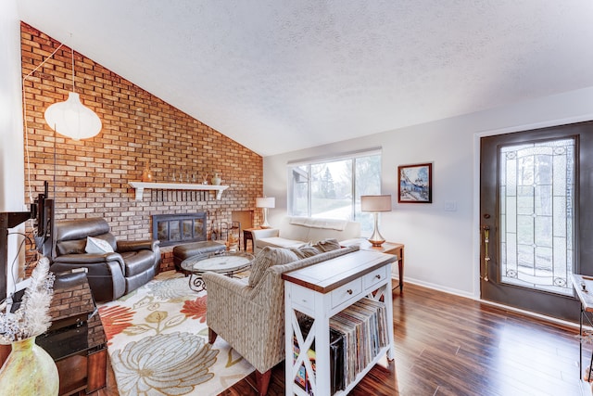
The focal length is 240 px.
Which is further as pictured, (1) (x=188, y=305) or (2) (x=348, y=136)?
(2) (x=348, y=136)

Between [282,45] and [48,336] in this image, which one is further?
[282,45]

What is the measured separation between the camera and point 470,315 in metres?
2.54

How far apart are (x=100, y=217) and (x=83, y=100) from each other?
1797 mm

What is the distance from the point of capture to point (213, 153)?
16.8 ft

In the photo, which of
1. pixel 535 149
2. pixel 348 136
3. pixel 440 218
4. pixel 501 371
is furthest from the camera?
pixel 348 136

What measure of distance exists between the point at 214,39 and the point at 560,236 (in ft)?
13.9

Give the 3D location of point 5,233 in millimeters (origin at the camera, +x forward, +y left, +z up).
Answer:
(1391, 1679, -203)

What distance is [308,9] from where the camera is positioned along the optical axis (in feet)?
7.03

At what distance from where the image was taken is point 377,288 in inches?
70.7

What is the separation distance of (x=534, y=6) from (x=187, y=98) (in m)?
4.36

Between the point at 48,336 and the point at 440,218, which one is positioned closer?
the point at 48,336

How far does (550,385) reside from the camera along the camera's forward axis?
162cm

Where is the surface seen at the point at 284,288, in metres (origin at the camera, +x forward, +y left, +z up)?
(1.48, 0.07, -0.56)

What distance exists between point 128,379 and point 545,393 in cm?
276

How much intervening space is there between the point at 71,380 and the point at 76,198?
139 inches

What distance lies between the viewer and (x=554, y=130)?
2.48 metres

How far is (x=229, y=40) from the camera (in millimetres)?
2734

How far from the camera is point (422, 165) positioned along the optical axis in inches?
131

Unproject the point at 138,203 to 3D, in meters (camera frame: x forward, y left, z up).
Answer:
(4.16, 2.72, -0.10)

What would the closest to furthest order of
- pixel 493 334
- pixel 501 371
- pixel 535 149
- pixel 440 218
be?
pixel 501 371 → pixel 493 334 → pixel 535 149 → pixel 440 218

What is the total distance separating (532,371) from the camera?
176 cm

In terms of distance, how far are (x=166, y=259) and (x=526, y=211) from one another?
5201 millimetres
